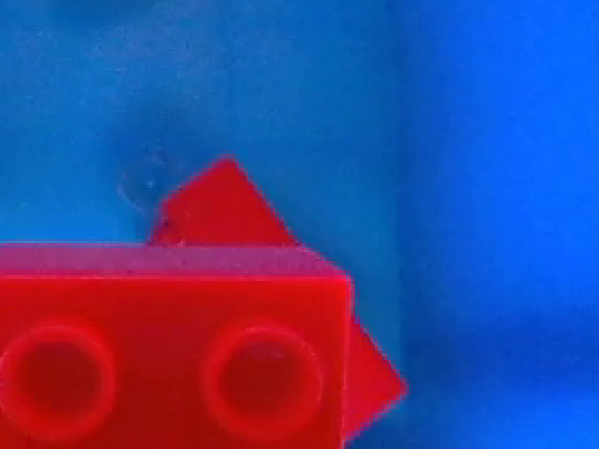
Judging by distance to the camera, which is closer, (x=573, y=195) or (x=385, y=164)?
(x=573, y=195)

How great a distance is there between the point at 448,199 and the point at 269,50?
0.207 ft

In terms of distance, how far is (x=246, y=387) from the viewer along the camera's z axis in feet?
0.231

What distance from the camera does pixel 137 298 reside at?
0.068 metres

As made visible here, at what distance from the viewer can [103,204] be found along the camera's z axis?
8.43 inches

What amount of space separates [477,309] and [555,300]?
0.096ft

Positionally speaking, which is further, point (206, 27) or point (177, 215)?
point (206, 27)

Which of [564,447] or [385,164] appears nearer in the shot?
[564,447]

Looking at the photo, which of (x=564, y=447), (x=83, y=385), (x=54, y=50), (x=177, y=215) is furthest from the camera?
(x=54, y=50)

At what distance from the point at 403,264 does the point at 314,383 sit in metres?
0.158

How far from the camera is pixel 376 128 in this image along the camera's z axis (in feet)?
0.769

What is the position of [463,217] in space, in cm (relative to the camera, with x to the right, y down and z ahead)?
(3.4, -0.1, 19.5)

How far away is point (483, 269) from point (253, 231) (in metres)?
0.047

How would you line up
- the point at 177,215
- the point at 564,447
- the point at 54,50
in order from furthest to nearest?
the point at 54,50, the point at 177,215, the point at 564,447

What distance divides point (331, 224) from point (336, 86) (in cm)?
3.6

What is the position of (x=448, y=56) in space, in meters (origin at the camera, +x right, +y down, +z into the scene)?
(0.032, -0.038, 0.211)

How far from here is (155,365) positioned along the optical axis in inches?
2.70

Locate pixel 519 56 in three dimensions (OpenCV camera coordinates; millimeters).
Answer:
(40, -31, 178)

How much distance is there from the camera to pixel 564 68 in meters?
0.161

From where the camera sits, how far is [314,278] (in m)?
0.071

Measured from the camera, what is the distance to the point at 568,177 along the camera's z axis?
0.517 feet

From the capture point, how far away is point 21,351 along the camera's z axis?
66 millimetres

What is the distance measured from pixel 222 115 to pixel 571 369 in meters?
0.109
